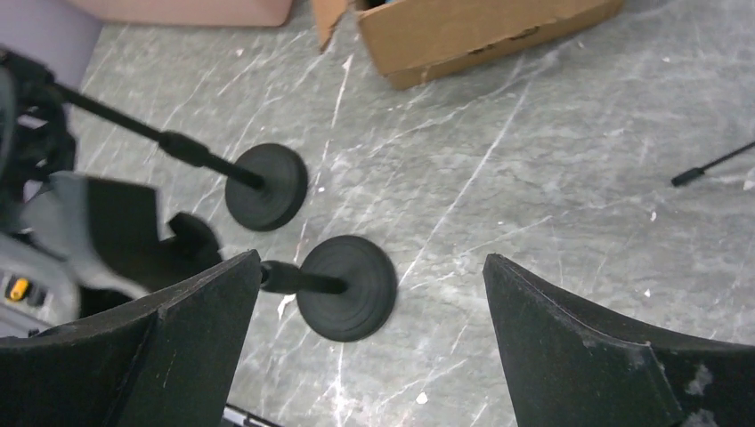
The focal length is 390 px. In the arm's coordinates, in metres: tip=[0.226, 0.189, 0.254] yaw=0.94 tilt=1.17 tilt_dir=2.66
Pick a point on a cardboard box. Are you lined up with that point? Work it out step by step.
Cardboard box: pixel (431, 37)
Going straight down, the gripper lands at: (465, 294)
Offset right in the image ~ -0.002 m
Offset up in the image ~ 0.211 m
Image right, in the arm's axes = (cos(yaw), sin(yaw)) = (cos(0.94), sin(0.94)) = (0.590, 0.808)
Image up, in the arm's axes = (-sin(yaw), cos(yaw)) = (-0.808, 0.590)
Move = offset right * image right + offset up * image up = -0.002 * (0.590, 0.808) + 0.211 * (-0.808, 0.590) = (-0.172, 0.123) m
Target = tip + move = (0.226, 0.189) + (-0.172, 0.123) = (0.054, 0.312) m
Length of the move = sqrt((-0.172)**2 + 0.123**2) = 0.211 m
Lined up (within 0.02 m)? 0.211 >= 0.02, so no
